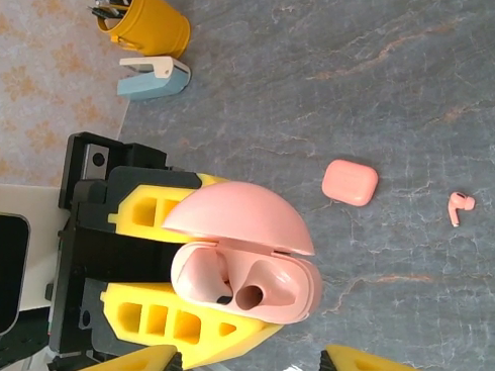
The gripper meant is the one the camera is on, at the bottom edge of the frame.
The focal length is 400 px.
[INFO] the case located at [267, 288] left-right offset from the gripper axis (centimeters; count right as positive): +0.5
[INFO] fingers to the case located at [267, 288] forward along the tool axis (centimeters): 3.1
